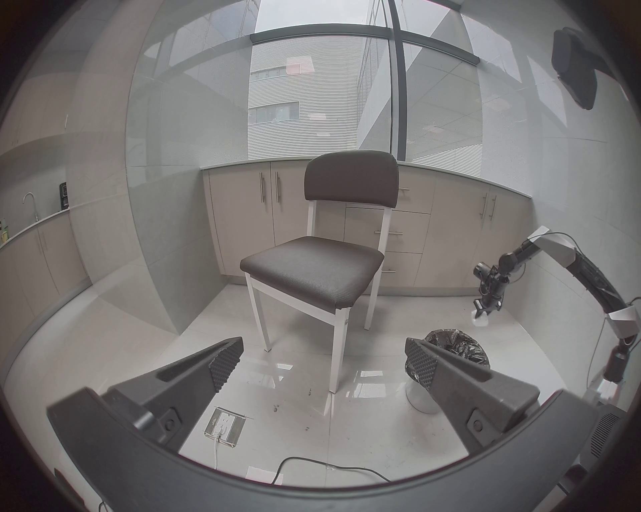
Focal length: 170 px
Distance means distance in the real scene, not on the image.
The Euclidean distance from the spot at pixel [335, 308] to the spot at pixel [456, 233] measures 89.0 centimeters.
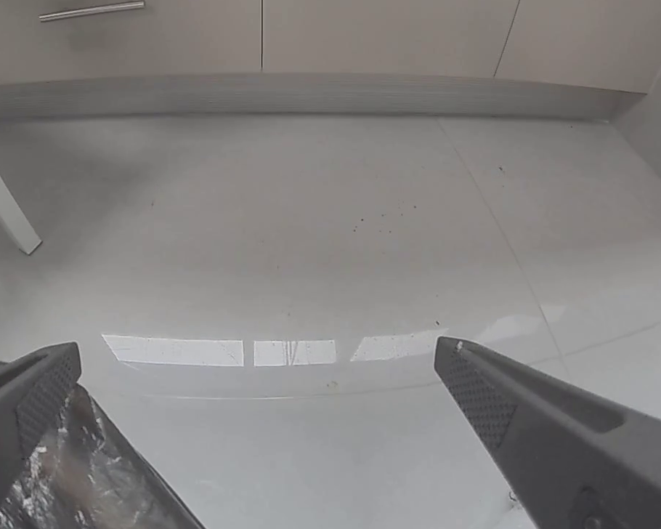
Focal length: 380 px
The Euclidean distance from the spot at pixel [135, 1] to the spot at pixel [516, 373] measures 50.2 centimeters.
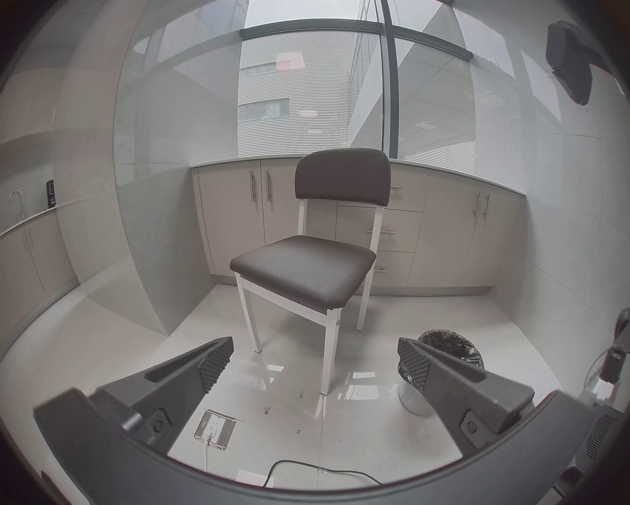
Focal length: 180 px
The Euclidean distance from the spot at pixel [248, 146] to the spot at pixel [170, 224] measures 90.4 centimeters.
